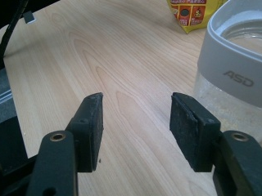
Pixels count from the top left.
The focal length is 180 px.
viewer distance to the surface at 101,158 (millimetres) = 181
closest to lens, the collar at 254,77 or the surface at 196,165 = surface at 196,165
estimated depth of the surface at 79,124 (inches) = 2.9
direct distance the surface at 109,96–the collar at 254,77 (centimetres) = 15.6
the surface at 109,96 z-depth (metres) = 0.226
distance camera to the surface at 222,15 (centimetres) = 13.0
